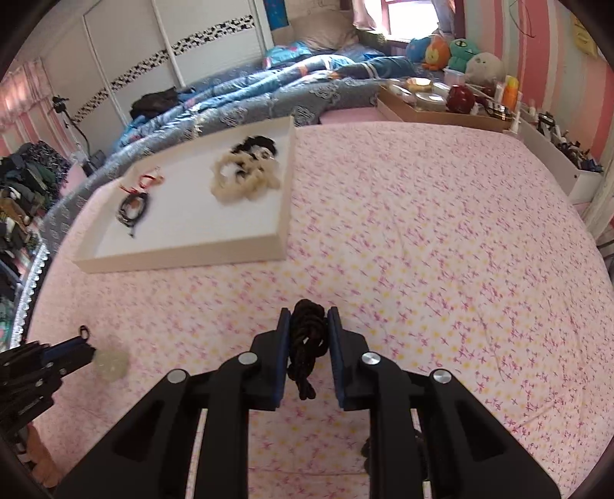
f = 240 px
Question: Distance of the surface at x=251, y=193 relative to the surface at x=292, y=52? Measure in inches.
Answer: Around 83.8 in, point to point.

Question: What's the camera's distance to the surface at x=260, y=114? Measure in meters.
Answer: Depth: 0.597 m.

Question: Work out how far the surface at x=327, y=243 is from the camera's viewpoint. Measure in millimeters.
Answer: It's 209 mm away.

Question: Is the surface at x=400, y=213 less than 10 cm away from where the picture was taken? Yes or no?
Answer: No

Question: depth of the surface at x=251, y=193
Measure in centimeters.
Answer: Roughly 25.7 cm.

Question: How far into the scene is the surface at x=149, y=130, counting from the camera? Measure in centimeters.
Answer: 123.8 cm, roughly.

